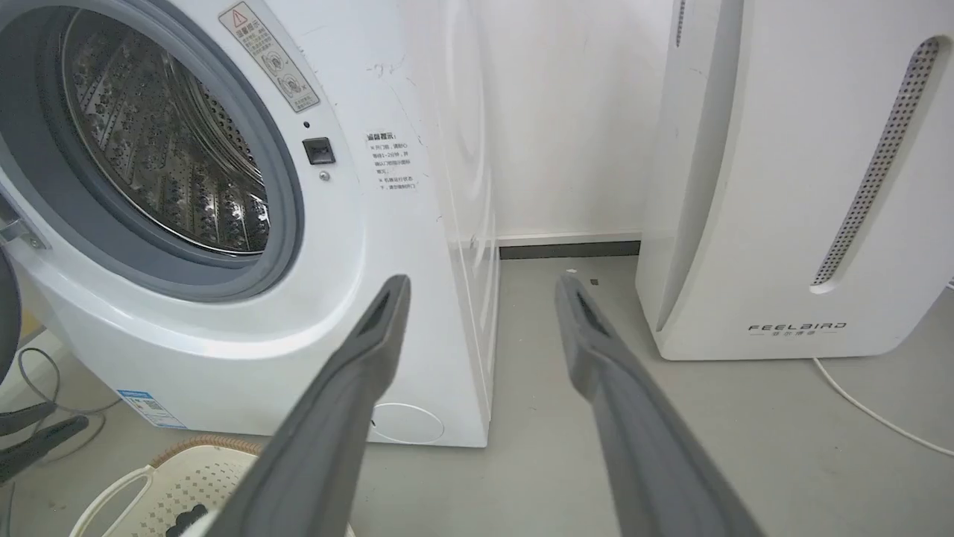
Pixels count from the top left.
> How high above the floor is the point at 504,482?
0.0 centimetres
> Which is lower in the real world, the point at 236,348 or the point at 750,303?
The point at 750,303
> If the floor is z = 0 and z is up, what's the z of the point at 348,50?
55.4 centimetres
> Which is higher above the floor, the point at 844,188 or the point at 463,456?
The point at 844,188
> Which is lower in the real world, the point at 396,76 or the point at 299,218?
The point at 299,218
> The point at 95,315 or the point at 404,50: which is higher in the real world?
The point at 404,50
